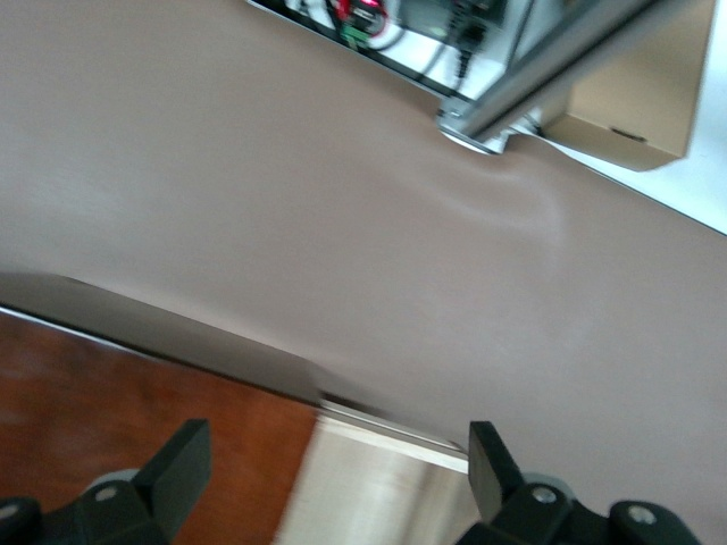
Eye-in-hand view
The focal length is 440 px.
Figure out whether the surface at x=691, y=241 or the surface at x=372, y=468 is nearer the camera. Answer: the surface at x=372, y=468
How far do you reckon the surface at x=476, y=156 is from the pale tray located at x=375, y=494? Answer: roughly 41.5 centimeters
What depth would a depth sensor at the camera report for the pale tray located at x=375, y=494? Answer: roughly 49.7 centimeters
What's the depth to the cardboard box located at x=635, y=102? Answer: roughly 50.3 centimeters
Find the real distance, not the image one, between the surface at x=520, y=27 and the cardboard box located at x=635, y=102. Answer: roughly 16.3 centimeters
